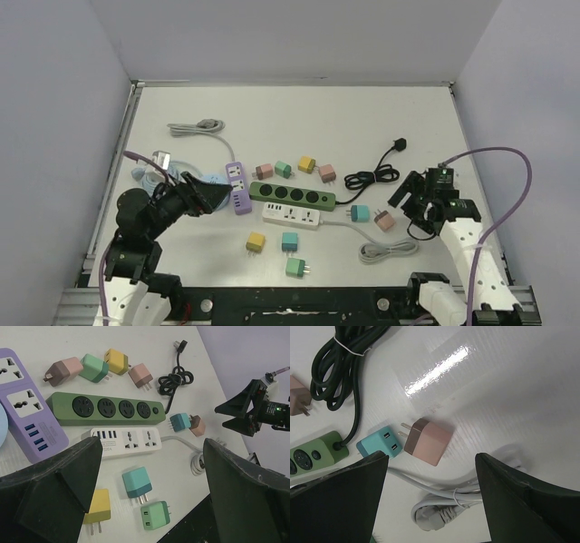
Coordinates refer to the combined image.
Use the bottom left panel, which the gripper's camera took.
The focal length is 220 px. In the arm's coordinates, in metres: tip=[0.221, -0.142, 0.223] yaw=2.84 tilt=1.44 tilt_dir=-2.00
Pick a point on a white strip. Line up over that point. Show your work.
White strip: pixel (125, 440)
Spot straight below the gripper: (40, 482)
Offset right in the image ≈ 0.114 m
Offset up in the image ≈ 0.086 m
Image right, in the arm's axes = (cos(yaw), sin(yaw)) = (cos(2.84), sin(2.84)) = (-0.955, 0.297)
Image up, in the arm's axes = (-sin(yaw), cos(yaw)) = (-0.297, -0.955)
Move = offset right × image right + offset up × image up = 0.114 × (-0.955, 0.297) + 0.086 × (-0.297, -0.955) = (-0.134, -0.048) m
Goal = tip + move = (0.221, -0.142) + (-0.134, -0.048) = (0.087, -0.190) m
Distance to move = √((-0.134)² + (-0.048)²) = 0.142 m
Lined up before the move (within 0.02 m)? 0.142 ≥ 0.02, so no
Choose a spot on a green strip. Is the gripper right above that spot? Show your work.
Green strip: pixel (105, 407)
Spot straight below the gripper: (40, 482)
Offset right in the image ≈ 0.065 m
Offset up in the image ≈ 0.135 m
Image right, in the arm's axes = (cos(yaw), sin(yaw)) = (cos(2.84), sin(2.84)) = (-0.955, 0.297)
Image up, in the arm's axes = (-sin(yaw), cos(yaw)) = (-0.297, -0.955)
Move = offset right × image right + offset up × image up = 0.065 × (-0.955, 0.297) + 0.135 × (-0.297, -0.955) = (-0.102, -0.110) m
Goal = tip + move = (0.221, -0.142) + (-0.102, -0.110) = (0.119, -0.252) m
Distance to move = √((-0.102)² + (-0.110)²) = 0.150 m
Lined up (within 0.02 m)? 0.150 ≥ 0.02, so no
